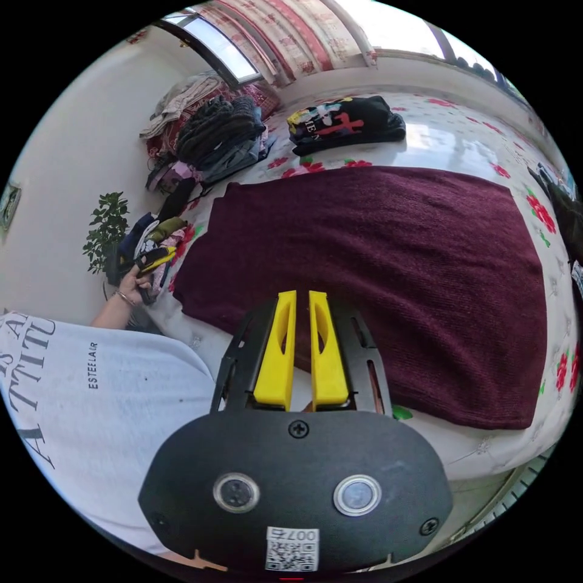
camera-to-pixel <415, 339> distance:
191 mm
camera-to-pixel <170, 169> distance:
747 mm
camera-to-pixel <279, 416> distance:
48 mm
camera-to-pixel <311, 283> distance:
283 mm
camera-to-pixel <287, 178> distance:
430 mm
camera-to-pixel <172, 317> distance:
459 mm
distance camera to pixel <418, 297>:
207 mm
